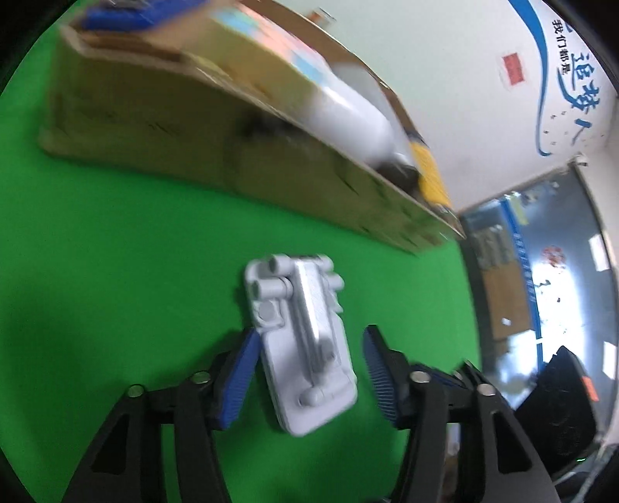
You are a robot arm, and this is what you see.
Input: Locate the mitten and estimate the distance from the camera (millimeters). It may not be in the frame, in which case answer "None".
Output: None
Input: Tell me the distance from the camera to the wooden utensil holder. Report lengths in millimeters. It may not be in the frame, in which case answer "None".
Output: None
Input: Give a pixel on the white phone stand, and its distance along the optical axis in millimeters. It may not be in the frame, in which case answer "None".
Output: (306,348), 119 millimetres
